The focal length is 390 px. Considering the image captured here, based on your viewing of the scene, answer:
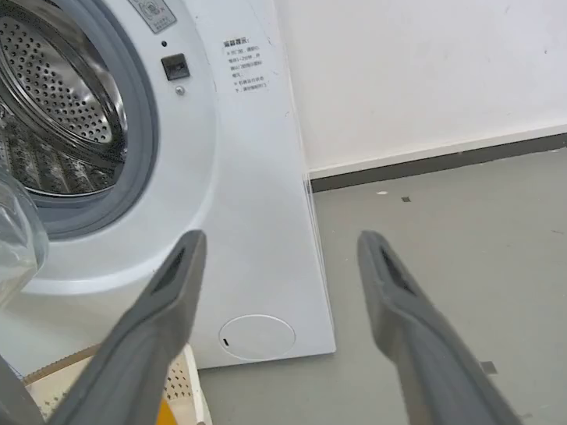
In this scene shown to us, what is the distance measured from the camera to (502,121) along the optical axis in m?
0.932

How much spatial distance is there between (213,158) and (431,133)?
69.9 cm

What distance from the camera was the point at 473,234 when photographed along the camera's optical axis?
2.613 ft

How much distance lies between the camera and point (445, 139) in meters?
0.955

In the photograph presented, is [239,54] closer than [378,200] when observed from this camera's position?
Yes

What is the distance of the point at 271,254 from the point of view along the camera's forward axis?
18.96 inches

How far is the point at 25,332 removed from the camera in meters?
0.566

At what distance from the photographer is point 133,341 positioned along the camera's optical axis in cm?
7.2

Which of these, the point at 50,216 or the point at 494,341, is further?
the point at 494,341

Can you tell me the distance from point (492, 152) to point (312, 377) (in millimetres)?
734

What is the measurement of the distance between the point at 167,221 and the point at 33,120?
478 millimetres

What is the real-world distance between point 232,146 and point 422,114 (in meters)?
0.669

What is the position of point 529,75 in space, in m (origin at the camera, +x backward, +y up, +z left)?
(-0.871, 0.312, -0.560)

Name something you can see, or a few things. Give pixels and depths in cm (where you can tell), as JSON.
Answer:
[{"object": "cream perforated basket", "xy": [191, 402]}, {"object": "grey rubber gasket", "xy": [143, 122], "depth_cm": 39.6}, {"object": "perforated steel drum", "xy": [34, 100], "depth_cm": 74.0}]

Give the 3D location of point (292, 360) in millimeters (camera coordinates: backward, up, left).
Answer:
(-635, -249, -14)

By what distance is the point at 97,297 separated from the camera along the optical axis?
51.9cm

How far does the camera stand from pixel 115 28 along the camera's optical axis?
0.347 meters

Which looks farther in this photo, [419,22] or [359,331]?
[419,22]
